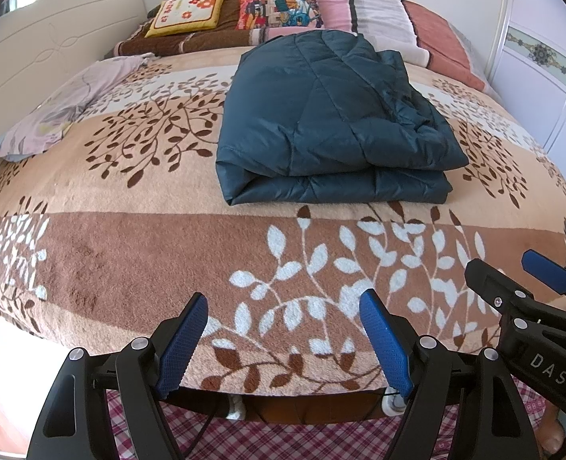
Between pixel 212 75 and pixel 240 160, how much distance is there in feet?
1.64

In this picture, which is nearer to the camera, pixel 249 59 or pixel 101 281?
pixel 101 281

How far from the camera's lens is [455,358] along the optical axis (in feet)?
0.20

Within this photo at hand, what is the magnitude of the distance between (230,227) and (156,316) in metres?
0.12

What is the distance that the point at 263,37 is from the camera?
750 mm

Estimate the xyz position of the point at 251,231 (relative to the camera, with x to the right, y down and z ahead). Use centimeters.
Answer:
(-3.2, 0.2, 24.4)

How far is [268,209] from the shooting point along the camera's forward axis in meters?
0.26

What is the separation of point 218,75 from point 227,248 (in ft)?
1.73

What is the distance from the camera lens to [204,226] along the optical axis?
0.809 ft

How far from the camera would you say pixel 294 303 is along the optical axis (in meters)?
0.21

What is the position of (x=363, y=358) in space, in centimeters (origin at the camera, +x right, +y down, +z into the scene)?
(7.0, 11.0, 18.1)

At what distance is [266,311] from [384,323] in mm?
136

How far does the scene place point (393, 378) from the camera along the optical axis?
0.07 metres

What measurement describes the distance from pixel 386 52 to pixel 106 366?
0.44 meters

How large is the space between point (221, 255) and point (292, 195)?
0.09 metres

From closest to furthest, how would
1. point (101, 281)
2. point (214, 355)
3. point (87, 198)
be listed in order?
point (214, 355) < point (101, 281) < point (87, 198)

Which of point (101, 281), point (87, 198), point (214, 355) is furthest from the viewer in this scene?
point (87, 198)

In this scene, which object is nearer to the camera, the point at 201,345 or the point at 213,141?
the point at 201,345

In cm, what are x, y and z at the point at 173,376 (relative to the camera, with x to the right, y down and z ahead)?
(-3.9, 5.2, 6.8)

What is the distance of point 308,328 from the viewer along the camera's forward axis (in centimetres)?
19.6

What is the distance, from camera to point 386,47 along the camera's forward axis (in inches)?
29.57

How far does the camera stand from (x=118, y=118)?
0.41m

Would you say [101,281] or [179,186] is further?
[179,186]
